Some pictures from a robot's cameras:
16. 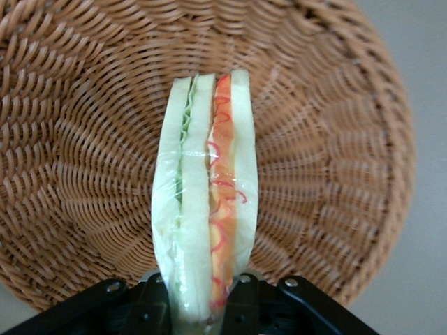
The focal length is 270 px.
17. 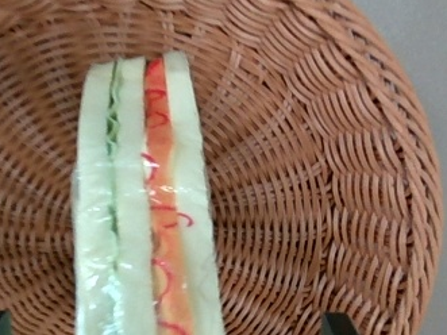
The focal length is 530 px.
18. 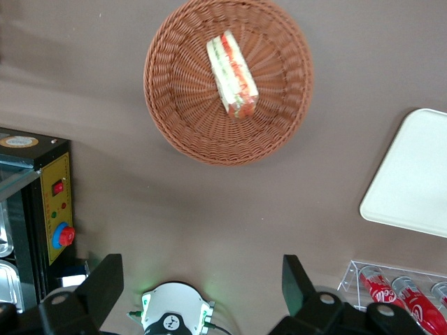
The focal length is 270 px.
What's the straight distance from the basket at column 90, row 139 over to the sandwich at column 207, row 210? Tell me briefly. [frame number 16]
Estimated: 0.13m.
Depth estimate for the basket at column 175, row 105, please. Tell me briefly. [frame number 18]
Somewhere near 0.53m.
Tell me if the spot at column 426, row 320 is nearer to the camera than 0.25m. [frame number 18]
no
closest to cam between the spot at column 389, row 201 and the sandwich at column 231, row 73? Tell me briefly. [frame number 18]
I'd say the sandwich at column 231, row 73.
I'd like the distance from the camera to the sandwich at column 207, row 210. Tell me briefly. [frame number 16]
The camera is 0.12m from the sandwich at column 207, row 210.
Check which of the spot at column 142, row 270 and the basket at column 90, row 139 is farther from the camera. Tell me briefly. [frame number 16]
The spot at column 142, row 270 is deeper.
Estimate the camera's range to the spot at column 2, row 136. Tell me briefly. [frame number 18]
Roughly 0.53m from the viewpoint.
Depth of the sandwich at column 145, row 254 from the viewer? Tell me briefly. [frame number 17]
0.18m, roughly.
